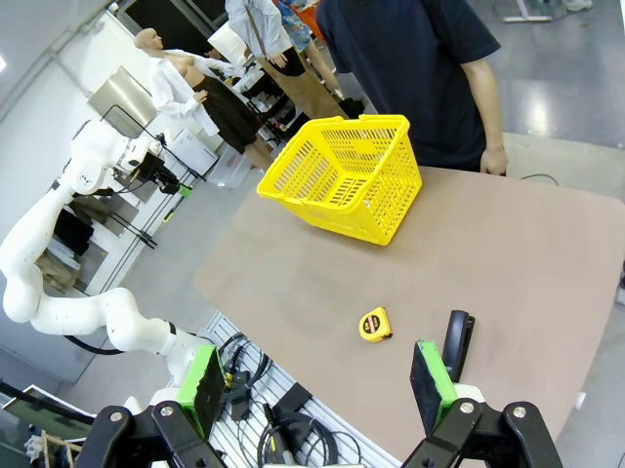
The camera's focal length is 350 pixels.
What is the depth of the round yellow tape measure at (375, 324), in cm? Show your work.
True size ~ 5.9 cm
Edges: (359, 329), (388, 321)
Size in the image = sqrt((388 - 359)**2 + (329 - 321)**2) = 30 px
Depth = focal length * true size / size in the image = 350 * 5.9 / 30 = 68.8 cm
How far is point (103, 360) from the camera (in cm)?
341.9
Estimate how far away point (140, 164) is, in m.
0.775
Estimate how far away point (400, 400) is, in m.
0.566
